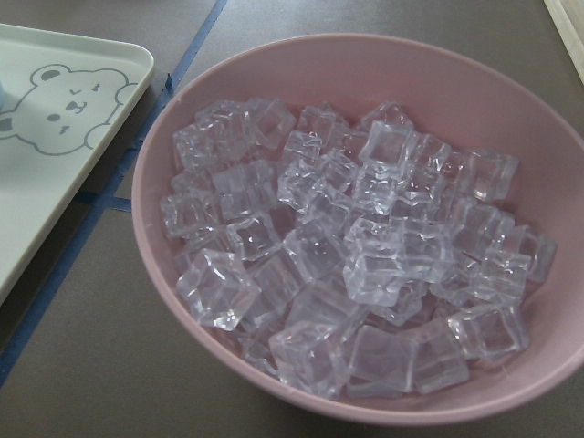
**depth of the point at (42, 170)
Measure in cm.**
29.3 centimeters.

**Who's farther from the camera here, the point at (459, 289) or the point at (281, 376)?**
The point at (459, 289), I'd say.

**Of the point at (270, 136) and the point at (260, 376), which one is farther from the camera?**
the point at (270, 136)

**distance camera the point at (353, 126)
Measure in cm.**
25.8 centimeters, roughly.

